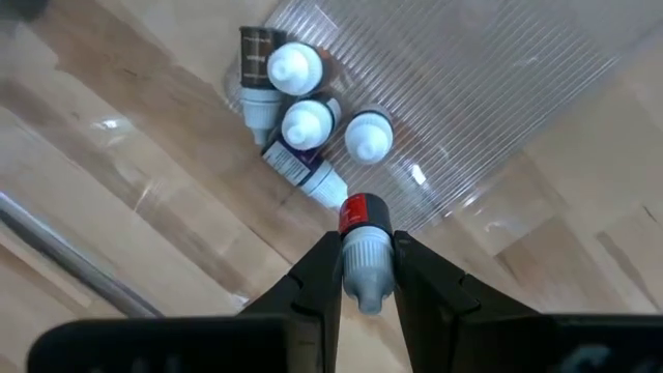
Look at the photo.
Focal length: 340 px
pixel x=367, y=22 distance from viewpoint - 5.7 inches
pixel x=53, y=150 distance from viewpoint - 7.3 inches
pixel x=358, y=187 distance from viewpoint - 6.8 inches
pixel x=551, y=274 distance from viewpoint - 6.9 inches
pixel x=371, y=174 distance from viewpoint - 6.6 inches
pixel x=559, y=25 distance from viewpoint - 5.4 inches
